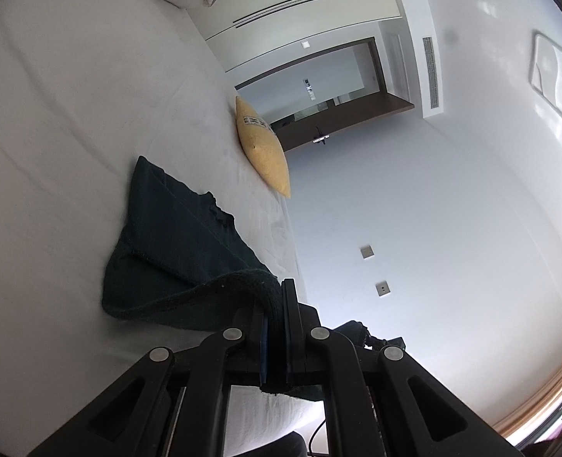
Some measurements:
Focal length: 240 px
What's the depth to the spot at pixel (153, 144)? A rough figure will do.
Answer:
About 16 inches
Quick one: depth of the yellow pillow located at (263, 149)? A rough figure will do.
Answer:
About 38 inches
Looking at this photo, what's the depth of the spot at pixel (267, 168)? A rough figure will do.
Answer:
About 41 inches
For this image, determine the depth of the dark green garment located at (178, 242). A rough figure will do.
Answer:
About 15 inches
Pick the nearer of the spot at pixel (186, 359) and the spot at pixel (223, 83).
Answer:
The spot at pixel (186, 359)
